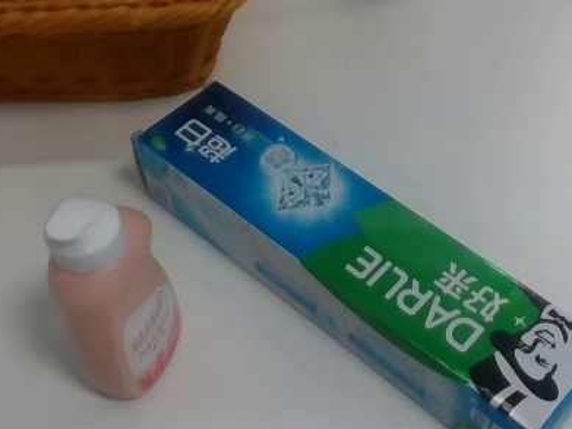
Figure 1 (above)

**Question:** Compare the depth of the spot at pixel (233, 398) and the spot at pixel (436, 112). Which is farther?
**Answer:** the spot at pixel (436, 112)

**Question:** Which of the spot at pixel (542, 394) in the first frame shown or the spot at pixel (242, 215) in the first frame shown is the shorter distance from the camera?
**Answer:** the spot at pixel (542, 394) in the first frame shown

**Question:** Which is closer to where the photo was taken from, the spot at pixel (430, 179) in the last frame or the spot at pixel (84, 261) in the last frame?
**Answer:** the spot at pixel (84, 261) in the last frame

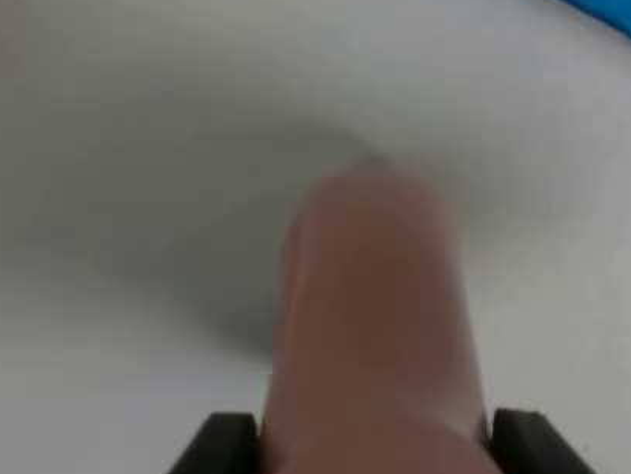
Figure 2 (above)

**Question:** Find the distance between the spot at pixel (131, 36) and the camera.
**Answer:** 17.0 cm

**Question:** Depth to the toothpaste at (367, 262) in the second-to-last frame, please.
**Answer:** 38.6 cm

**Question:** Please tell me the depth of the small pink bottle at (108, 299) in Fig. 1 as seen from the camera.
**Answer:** 34.1 cm

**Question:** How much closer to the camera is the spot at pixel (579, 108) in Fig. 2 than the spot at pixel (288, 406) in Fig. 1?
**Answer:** 22.8 cm

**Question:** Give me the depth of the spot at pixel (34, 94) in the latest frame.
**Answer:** 17.7 cm

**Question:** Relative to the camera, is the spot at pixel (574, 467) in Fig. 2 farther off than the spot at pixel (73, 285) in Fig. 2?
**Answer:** nope

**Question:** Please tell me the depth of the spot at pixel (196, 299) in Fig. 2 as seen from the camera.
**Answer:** 18.9 cm

